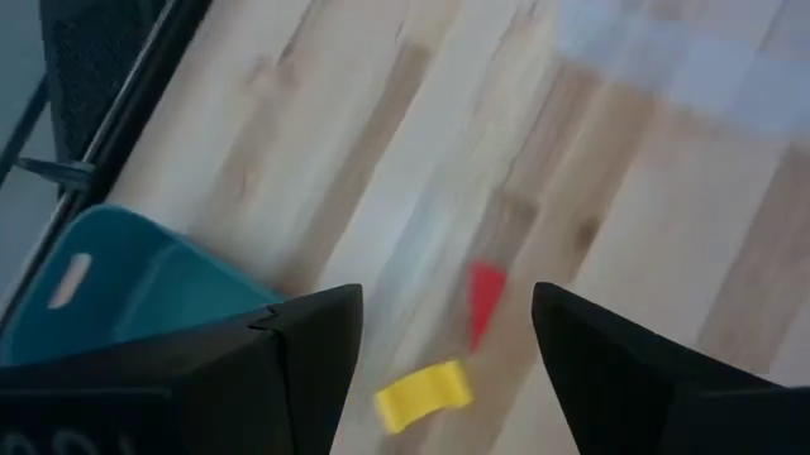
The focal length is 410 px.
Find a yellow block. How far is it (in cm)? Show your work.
Location: (434, 389)
Edges: (379, 413), (465, 378)
Span in the image = √((465 - 379)² + (413 - 378)²) = 93 px
Real span ≈ 6.2 cm
Distance = focal length × real span / span in the image = 410 × 6.2 / 93 = 27.3 cm
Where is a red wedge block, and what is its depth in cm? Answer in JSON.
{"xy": [487, 278], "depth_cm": 30.4}
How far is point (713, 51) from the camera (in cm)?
30.1
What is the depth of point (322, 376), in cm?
7.5
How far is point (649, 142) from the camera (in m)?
0.300
